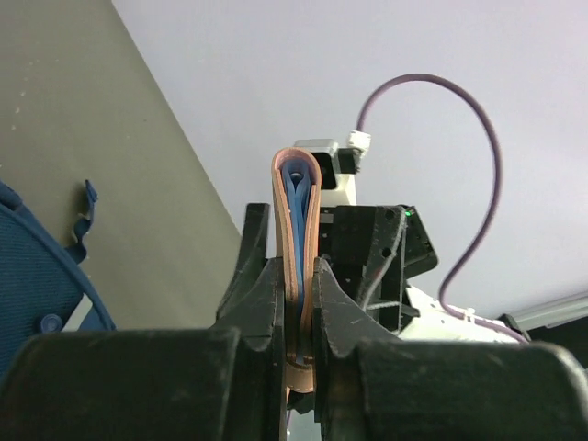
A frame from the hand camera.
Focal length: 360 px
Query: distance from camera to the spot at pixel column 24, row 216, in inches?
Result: 10.4 in
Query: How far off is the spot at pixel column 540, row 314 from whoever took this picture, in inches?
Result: 30.9 in
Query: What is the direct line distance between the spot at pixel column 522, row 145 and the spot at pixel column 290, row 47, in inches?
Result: 18.2 in
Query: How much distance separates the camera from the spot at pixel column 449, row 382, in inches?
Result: 1.2 in
